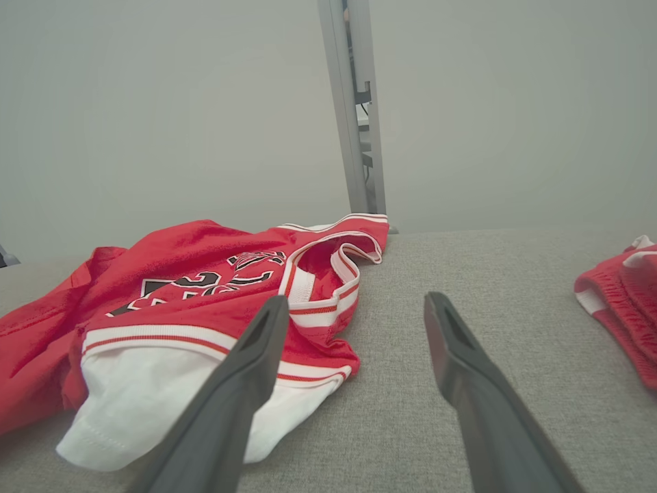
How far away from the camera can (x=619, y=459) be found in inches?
5.50

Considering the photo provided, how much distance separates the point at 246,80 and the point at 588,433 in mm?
624

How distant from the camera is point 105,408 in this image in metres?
0.159

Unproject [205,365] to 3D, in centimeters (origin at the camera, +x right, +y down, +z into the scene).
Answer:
(-6.4, 6.2, 18.1)

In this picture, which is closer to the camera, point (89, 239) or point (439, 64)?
point (439, 64)

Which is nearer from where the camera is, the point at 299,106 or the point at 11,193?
the point at 299,106

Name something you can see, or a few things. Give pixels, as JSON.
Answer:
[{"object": "jersey", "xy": [187, 300]}]

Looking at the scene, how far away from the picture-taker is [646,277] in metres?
0.189

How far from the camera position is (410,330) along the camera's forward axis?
23.2cm

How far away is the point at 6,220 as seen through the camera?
2.799 feet

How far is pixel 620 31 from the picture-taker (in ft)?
1.379

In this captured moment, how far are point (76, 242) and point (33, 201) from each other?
0.128m

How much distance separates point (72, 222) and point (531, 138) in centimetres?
98.0

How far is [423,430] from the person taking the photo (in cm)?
17.0

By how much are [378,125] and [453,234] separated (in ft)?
0.974

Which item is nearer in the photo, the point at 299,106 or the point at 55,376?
the point at 55,376

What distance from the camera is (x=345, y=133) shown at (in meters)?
0.589

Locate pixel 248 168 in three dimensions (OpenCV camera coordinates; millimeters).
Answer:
(-151, -149, 656)
